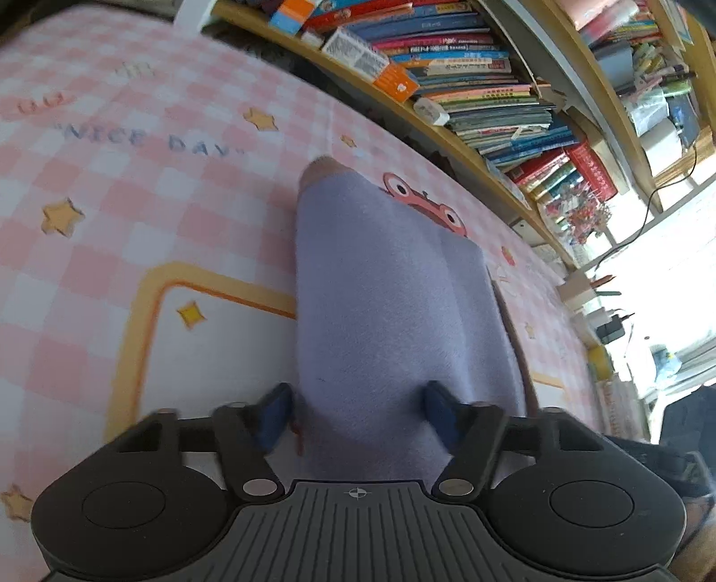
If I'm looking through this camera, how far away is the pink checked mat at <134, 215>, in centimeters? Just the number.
15
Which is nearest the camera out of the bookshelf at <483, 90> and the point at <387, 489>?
point at <387, 489>
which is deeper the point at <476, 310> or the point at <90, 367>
point at <476, 310>
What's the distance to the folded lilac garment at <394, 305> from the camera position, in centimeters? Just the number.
16
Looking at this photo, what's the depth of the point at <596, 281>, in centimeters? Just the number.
55
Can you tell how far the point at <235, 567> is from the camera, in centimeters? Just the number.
4
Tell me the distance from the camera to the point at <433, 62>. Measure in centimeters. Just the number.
41
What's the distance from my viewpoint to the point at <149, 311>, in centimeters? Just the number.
14
